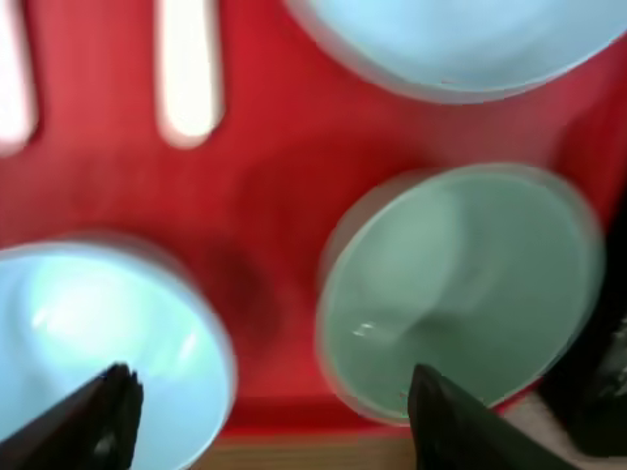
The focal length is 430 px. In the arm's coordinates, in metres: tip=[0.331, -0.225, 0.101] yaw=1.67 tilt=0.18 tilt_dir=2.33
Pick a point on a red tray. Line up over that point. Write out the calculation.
Red tray: pixel (241, 201)
Where the gripper would land: (240, 230)
Gap right in the picture ≈ 0.000 m
Gap up in the picture ≈ 0.014 m
Picture right, in the arm's axes = (cos(yaw), sin(yaw)) = (cos(1.67), sin(1.67)) = (-0.099, 0.995)
Picture up, in the arm's axes = (-sin(yaw), cos(yaw)) = (-0.995, -0.099)
Move = gap right * picture right + gap up * picture up = 0.000 * (-0.099, 0.995) + 0.014 * (-0.995, -0.099) = (-0.014, -0.001) m
Goal = tip + move = (0.331, -0.225) + (-0.014, -0.001) = (0.317, -0.226) m
Distance to move = sqrt((-0.014)^2 + (-0.001)^2) = 0.014 m
Lined up before moving (within 0.02 m)? 0.014 < 0.02, so yes
